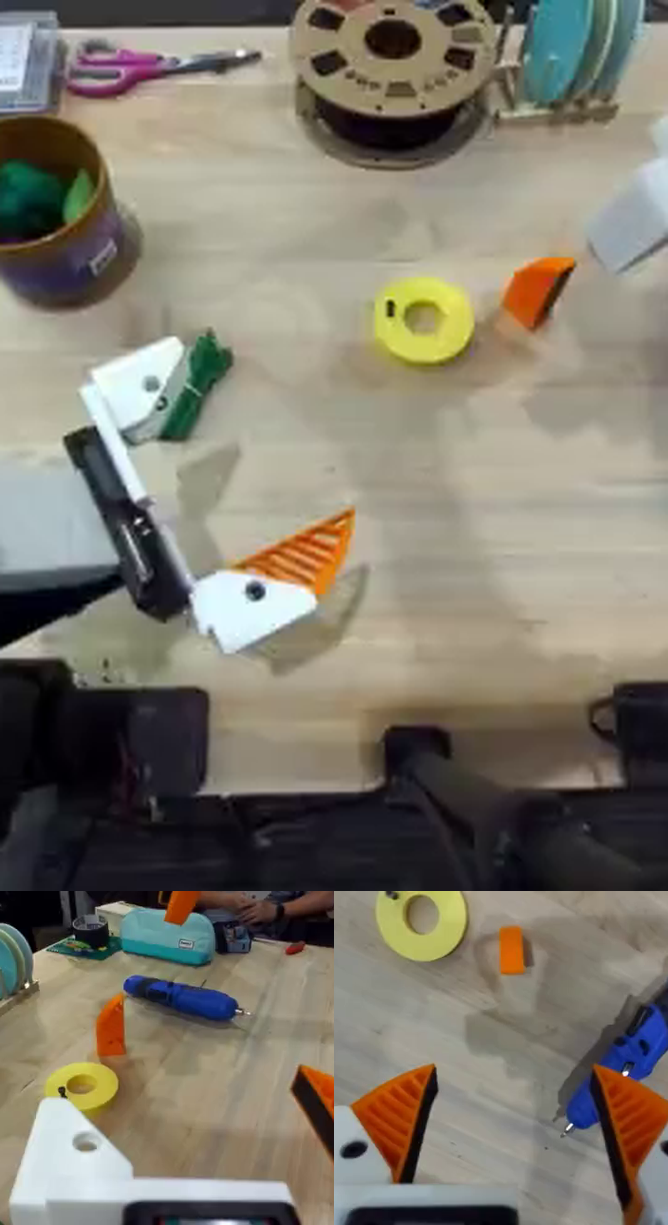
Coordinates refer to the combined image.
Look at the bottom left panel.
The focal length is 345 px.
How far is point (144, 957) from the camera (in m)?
0.81
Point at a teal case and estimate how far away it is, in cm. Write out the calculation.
Pixel: (168, 933)
Opposite edges: (120, 931), (214, 941)
Apparent size = sqrt((214 - 120)**2 + (941 - 931)**2) = 95 px
Physical size ~ 22.5 cm
Depth = focal length * physical size / apparent size = 345 * 22.5 / 95 = 81.7 cm
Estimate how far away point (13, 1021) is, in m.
0.58
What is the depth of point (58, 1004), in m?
0.62
